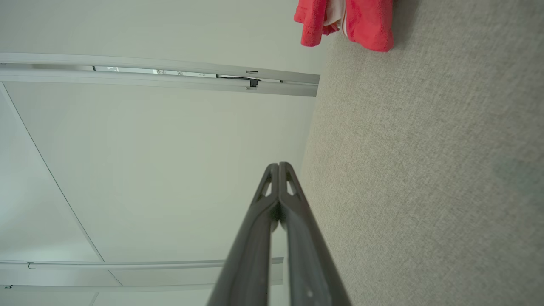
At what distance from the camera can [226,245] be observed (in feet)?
3.653

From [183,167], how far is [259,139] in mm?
322

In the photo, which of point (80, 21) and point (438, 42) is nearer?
point (438, 42)

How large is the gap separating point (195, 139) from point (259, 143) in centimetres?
23.6

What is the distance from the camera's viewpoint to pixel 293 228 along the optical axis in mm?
71

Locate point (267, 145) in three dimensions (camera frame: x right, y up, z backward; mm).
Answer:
(-19, 26, -808)

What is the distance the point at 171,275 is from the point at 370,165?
1.368 meters

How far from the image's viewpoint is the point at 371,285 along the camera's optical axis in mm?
205

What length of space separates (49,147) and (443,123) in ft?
3.519

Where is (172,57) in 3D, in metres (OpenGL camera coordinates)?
(-0.299, 0.283, -0.620)

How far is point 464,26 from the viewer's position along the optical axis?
0.411ft

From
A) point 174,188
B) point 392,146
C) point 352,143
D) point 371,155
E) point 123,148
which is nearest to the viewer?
point 392,146

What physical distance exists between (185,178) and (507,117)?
0.896 metres

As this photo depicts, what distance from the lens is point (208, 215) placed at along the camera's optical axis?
979mm

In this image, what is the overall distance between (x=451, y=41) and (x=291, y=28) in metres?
0.558

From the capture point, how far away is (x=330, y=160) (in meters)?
0.305

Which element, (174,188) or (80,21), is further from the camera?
(174,188)

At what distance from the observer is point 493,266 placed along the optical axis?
10.8 centimetres

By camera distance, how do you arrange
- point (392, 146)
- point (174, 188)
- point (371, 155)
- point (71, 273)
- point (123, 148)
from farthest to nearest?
1. point (71, 273)
2. point (174, 188)
3. point (123, 148)
4. point (371, 155)
5. point (392, 146)

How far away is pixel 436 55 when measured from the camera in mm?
144

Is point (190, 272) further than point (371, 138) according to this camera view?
Yes

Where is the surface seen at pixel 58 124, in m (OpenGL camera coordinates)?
(-0.723, 0.093, -0.676)

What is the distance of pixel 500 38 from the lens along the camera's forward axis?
4.17 inches
